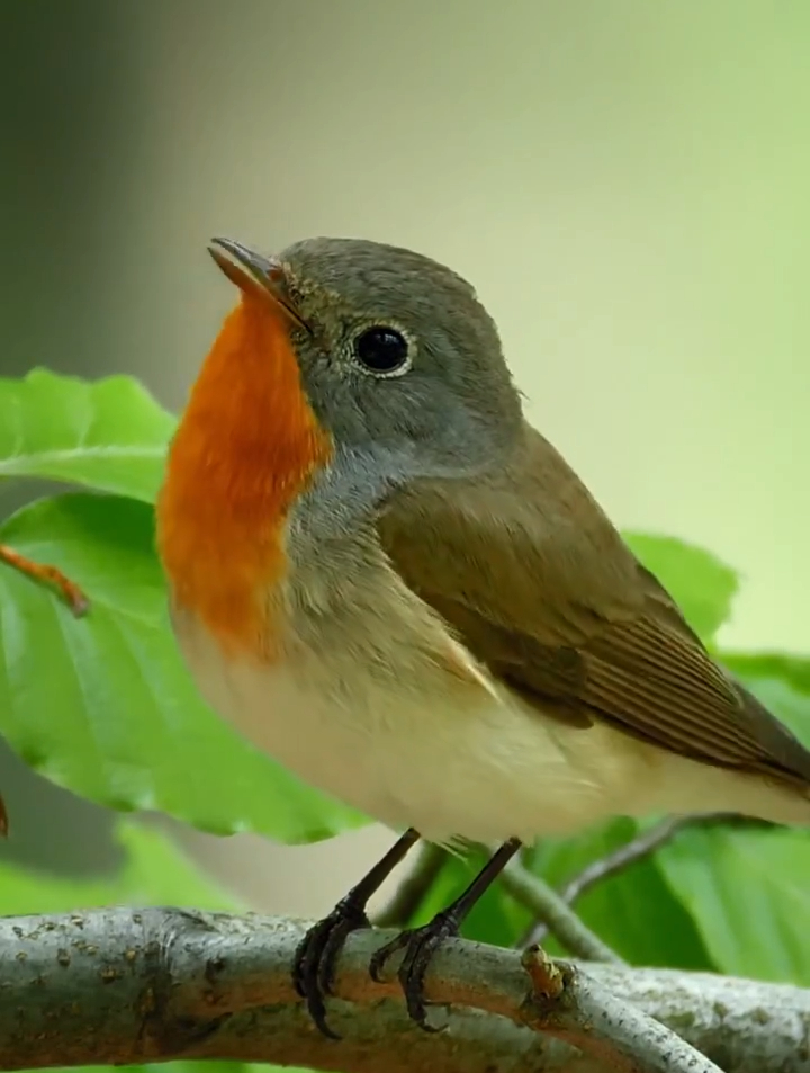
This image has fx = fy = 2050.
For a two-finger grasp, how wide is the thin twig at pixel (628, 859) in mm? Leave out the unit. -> 2
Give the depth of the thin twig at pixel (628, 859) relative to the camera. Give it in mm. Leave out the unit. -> 199
